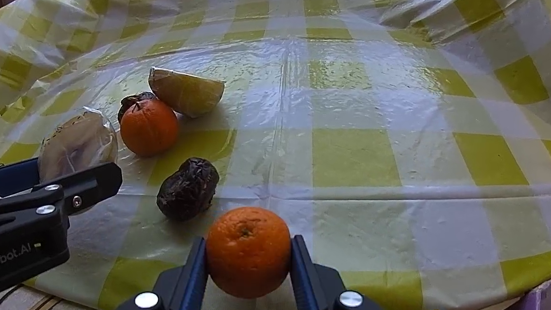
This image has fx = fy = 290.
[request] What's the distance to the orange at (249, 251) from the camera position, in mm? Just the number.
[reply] 104
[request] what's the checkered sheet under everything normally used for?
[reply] covering a table
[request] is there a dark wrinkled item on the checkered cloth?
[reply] yes, there is
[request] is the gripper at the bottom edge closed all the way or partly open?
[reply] partly open, around a fruit
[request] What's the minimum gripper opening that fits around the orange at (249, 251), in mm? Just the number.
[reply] 33
